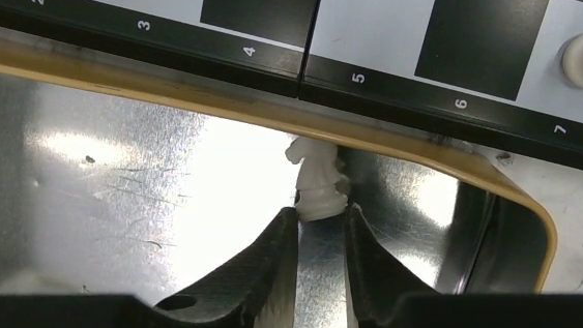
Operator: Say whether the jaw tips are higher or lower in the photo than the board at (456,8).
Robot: lower
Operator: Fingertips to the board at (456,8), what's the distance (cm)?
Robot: 7.7 centimetres
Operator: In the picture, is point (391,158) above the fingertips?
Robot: yes
